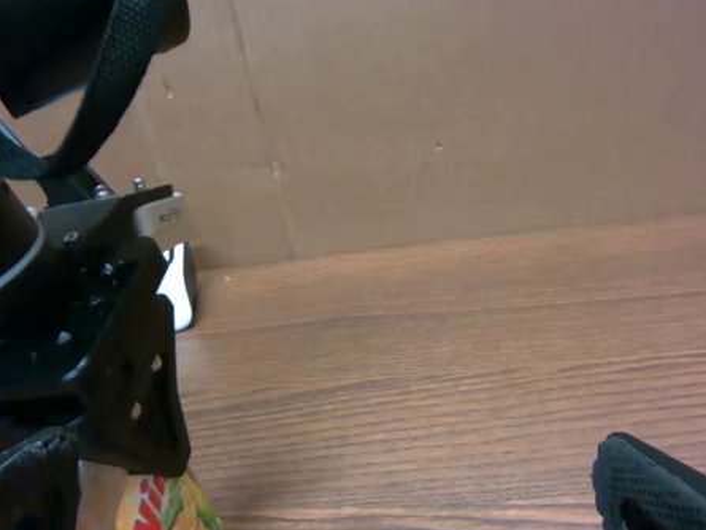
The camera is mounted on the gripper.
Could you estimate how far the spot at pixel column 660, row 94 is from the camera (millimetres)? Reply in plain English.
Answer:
In camera coordinates, the spot at pixel column 660, row 94 has a depth of 526 millimetres.
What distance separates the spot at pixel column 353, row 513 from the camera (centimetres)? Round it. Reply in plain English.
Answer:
The camera is separated from the spot at pixel column 353, row 513 by 30 centimetres.
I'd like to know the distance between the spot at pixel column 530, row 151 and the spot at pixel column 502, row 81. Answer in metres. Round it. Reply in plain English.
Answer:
The actual distance between the spot at pixel column 530, row 151 and the spot at pixel column 502, row 81 is close to 0.08 metres.
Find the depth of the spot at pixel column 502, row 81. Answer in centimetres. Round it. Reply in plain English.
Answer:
Along the camera's viewing axis, the spot at pixel column 502, row 81 is 54 centimetres out.
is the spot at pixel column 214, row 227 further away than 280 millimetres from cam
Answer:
yes
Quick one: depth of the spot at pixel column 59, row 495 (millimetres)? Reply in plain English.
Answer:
From where the picture was taken, the spot at pixel column 59, row 495 is about 88 millimetres away.
